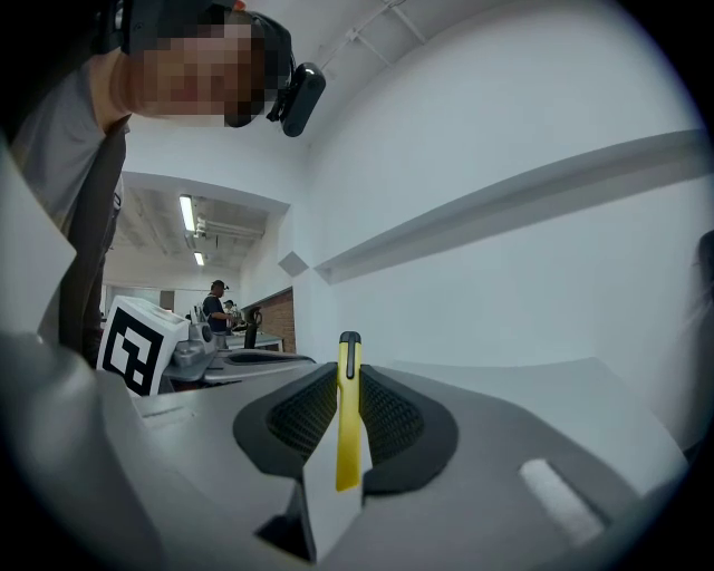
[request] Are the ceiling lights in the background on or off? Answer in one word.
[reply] On
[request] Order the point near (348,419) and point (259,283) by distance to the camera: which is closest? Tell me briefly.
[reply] It looks like the point near (348,419) is nearer.
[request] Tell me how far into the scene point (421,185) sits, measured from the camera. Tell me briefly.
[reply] Its depth is about 0.758 meters.
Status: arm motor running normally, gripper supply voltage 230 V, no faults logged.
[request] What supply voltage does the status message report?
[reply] The reported supply voltage is 230 V.
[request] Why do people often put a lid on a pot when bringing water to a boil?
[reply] The lid traps heat, so the water boils sooner.
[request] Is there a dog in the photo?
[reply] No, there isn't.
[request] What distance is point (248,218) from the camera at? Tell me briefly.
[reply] Somewhere near 3.509 meters.
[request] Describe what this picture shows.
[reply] A fisheye view from a gripper shows a slim yellow and black object between its dark jaws, with a person wearing headgear leaning in and other people in a white-walled room behind.
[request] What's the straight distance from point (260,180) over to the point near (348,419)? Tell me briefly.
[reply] About 1.961 meters, straight-line.
